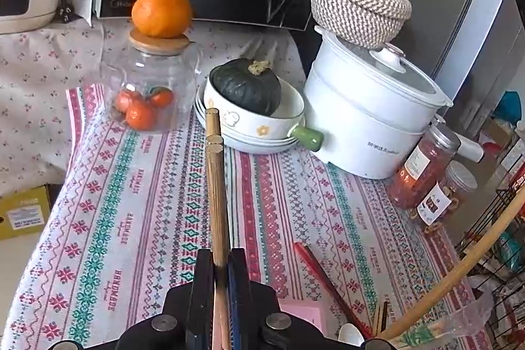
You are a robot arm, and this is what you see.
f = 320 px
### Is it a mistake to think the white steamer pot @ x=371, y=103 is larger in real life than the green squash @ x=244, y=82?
no

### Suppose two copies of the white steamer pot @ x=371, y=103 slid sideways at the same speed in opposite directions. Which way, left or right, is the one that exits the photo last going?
left

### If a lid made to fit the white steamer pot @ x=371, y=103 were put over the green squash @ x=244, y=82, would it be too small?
no

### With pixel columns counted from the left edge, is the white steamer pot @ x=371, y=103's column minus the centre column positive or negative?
positive

